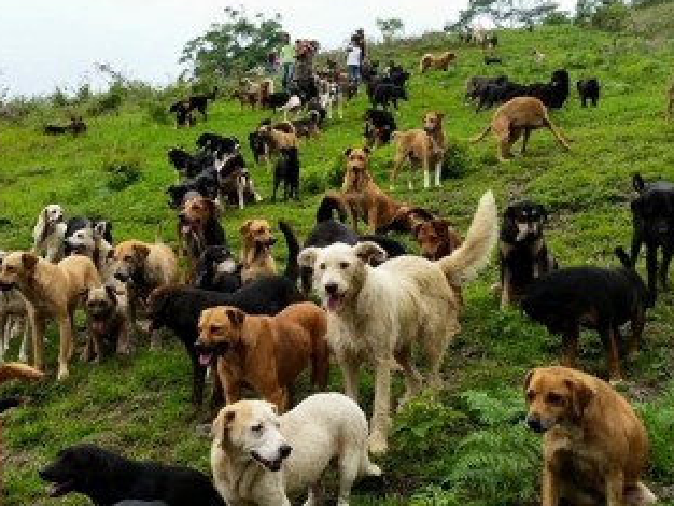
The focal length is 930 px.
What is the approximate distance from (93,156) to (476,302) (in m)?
16.3

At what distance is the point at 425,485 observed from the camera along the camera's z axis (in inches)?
277

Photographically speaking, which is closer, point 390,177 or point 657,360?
point 657,360

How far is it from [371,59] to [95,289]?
3038cm

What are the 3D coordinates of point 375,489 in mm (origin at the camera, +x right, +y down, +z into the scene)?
(287, 1791, 7090)

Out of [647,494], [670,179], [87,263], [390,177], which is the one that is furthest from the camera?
[390,177]

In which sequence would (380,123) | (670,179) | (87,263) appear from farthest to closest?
(380,123) → (670,179) → (87,263)

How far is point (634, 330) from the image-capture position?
9094 millimetres

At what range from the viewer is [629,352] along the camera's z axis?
9.14 m

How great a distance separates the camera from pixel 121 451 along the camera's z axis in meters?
8.25

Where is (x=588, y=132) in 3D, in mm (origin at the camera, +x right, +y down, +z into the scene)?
(5422, -2614, 21313)

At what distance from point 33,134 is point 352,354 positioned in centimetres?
2304

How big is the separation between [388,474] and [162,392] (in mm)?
3111

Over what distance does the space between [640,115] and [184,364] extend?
1620 cm

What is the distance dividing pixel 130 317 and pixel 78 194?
1041cm

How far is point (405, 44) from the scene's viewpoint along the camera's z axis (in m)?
43.9

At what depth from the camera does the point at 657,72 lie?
28.4m

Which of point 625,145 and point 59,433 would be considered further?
point 625,145

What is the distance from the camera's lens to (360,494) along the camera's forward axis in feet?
23.2

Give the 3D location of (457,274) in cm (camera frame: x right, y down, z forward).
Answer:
(121, 22, 976)

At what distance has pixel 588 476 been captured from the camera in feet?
20.1

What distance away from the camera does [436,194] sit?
17223 millimetres
